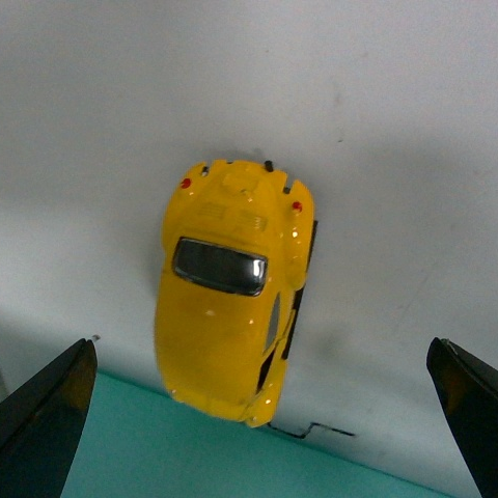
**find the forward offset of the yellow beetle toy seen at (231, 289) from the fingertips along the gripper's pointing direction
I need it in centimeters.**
1.0 cm

